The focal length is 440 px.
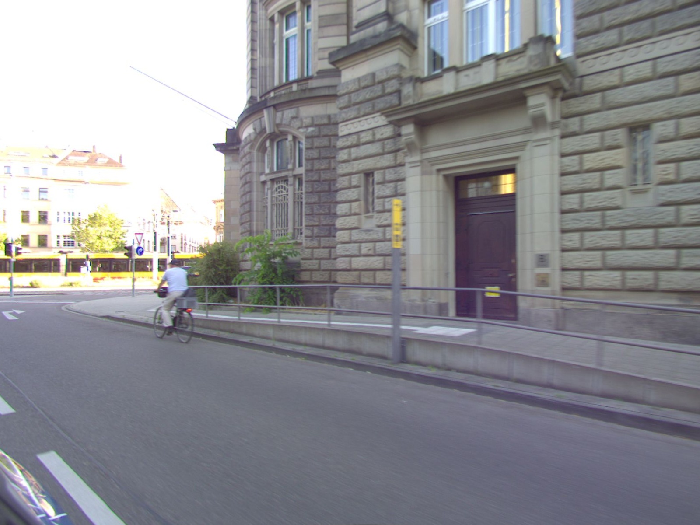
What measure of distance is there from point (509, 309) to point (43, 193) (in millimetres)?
76284

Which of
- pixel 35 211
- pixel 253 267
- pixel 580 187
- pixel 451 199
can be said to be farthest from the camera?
pixel 35 211

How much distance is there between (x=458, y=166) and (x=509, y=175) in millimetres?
1141

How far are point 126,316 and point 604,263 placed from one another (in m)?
14.2

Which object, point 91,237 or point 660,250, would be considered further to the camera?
point 91,237

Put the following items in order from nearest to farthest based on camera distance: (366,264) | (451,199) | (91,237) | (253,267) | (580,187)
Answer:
(580,187) < (451,199) < (366,264) < (253,267) < (91,237)

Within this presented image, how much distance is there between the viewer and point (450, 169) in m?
9.42

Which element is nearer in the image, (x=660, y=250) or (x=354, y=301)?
(x=660, y=250)

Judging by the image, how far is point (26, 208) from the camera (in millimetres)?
66140

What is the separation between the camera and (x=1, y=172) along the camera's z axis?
216ft

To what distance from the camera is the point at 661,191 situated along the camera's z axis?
6973 millimetres

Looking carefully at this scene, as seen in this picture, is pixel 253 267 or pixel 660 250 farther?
pixel 253 267

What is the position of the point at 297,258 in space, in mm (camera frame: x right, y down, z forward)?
(-1707, -136, 14351)

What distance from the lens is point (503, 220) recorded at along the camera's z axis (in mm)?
9330

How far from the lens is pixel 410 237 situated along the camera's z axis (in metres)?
9.85

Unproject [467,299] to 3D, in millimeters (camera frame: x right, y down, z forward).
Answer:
(2697, 829, 9826)

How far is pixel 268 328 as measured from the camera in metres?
8.92

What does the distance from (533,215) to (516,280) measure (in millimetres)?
1575

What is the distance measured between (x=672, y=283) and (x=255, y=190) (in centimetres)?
1265

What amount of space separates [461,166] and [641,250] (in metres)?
3.77

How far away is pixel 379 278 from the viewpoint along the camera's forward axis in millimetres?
10475

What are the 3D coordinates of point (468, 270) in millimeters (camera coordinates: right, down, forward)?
(2712, 179, 9849)

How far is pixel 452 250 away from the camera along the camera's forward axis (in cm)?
991
